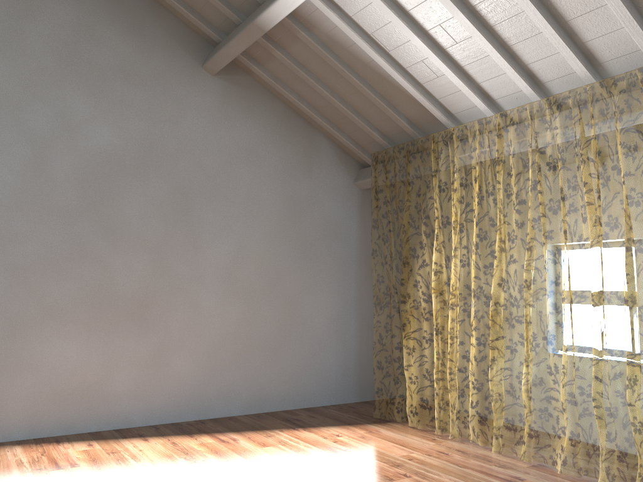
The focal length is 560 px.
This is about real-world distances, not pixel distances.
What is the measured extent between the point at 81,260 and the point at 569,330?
1029cm

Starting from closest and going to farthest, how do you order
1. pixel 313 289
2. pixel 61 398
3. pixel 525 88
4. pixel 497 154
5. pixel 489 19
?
pixel 489 19, pixel 525 88, pixel 61 398, pixel 313 289, pixel 497 154

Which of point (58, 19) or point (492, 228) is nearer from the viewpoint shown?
point (58, 19)

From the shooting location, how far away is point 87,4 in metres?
4.71

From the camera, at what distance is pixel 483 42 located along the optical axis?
3850 millimetres

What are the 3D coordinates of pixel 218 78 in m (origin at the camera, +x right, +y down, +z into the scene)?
(-0.98, -1.56, 5.33)

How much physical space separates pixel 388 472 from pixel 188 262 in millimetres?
2531

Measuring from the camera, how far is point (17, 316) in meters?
4.26

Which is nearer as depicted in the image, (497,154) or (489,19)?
(489,19)

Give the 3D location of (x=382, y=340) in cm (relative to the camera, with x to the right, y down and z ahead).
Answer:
(176, 286, 1601)

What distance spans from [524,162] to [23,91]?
36.9 feet

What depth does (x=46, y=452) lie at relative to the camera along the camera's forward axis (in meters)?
3.92

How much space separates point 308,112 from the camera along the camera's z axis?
5554mm

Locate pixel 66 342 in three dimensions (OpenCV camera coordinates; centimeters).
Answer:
(-203, 81, 444)

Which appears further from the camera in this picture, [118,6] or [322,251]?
[322,251]

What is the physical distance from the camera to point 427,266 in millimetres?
14637

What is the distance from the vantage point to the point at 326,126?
5.67m

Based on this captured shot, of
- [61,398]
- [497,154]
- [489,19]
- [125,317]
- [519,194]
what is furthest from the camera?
[497,154]

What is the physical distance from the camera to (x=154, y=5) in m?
5.02

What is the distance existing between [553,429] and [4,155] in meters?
11.3

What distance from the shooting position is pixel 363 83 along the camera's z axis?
4840 mm

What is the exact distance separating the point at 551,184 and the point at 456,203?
9.50 metres

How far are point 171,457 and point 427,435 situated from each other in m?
2.06
